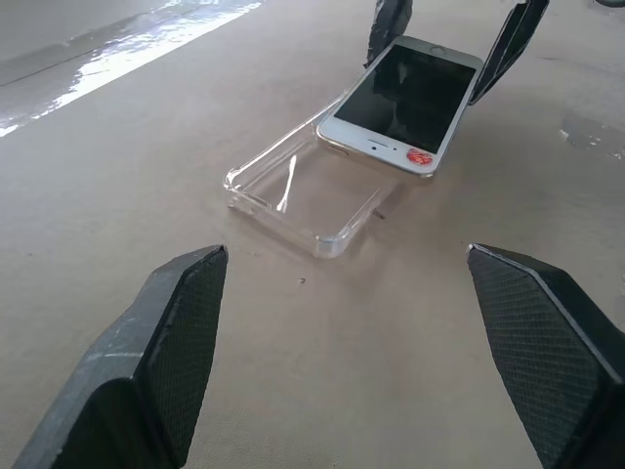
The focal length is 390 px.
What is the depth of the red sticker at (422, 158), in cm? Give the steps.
Actual span ≈ 1.1 cm
Endpoints: (407, 153), (431, 161)
Span in pixels = sqrt((431 - 407)^2 + (161 - 153)^2) = 25 px
Distance = focal length * actual span / span in pixels = 390 * 1.1 / 25 = 17.2 cm
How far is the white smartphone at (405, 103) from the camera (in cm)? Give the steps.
Actual span ≈ 5.5 cm
Endpoints: (358, 82), (456, 127)
Span in pixels = sqrt((456 - 358)^2 + (127 - 82)^2) = 108 px
Distance = focal length * actual span / span in pixels = 390 * 5.5 / 108 = 19.9 cm
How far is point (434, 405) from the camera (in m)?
0.116
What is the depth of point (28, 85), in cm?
20.9
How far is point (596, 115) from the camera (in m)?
0.259
